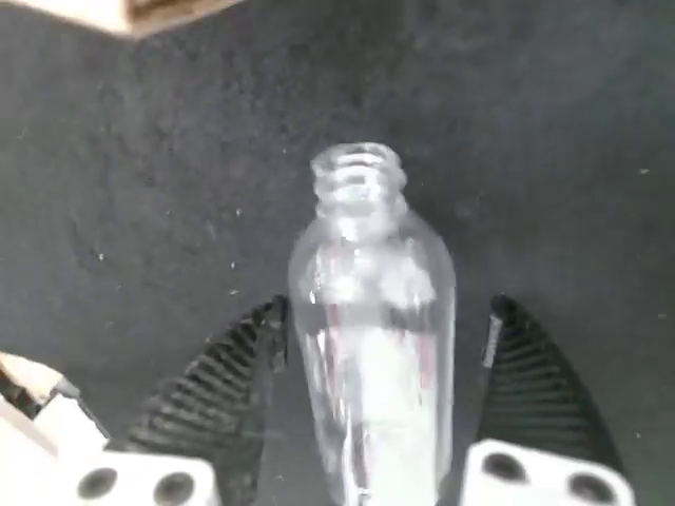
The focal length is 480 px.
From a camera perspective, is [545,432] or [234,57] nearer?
[545,432]

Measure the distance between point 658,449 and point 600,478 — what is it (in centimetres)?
11.6

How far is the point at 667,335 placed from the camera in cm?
13.6

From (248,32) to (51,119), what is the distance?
7.0cm

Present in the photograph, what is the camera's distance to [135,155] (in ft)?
0.470

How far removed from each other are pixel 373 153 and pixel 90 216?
0.100 m

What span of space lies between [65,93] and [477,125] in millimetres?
113

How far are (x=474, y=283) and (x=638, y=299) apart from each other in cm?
4.3

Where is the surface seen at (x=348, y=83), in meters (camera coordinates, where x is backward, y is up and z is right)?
(-0.117, 0.040, 0.004)

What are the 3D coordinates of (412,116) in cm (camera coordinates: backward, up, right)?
(-11.7, 3.2, 2.0)

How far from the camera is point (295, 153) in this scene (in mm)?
131

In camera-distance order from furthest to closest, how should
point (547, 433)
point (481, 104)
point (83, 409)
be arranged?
1. point (83, 409)
2. point (481, 104)
3. point (547, 433)

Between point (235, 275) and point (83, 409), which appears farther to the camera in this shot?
point (83, 409)

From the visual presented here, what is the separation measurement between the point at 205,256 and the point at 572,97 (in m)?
0.116

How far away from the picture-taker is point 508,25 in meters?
0.101

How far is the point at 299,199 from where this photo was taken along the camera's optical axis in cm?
13.9

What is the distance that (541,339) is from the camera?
10.6cm

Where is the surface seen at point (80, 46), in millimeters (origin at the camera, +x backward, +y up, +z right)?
(-127, 53, -66)

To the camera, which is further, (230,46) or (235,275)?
(235,275)

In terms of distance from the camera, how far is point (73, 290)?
18.5 centimetres

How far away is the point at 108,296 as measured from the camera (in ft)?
0.601

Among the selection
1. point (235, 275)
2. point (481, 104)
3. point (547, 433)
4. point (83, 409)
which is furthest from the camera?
point (83, 409)

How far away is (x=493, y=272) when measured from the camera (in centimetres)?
13.8
